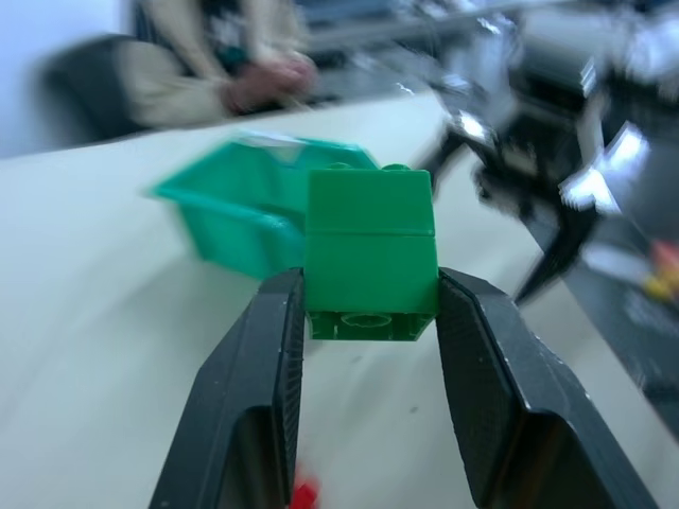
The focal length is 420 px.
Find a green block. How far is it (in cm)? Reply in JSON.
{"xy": [370, 256], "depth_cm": 9.8}
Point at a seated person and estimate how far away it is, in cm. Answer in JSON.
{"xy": [212, 65], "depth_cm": 84.3}
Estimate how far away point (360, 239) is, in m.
0.10
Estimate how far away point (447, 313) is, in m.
0.09
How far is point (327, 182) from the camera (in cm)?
10.8
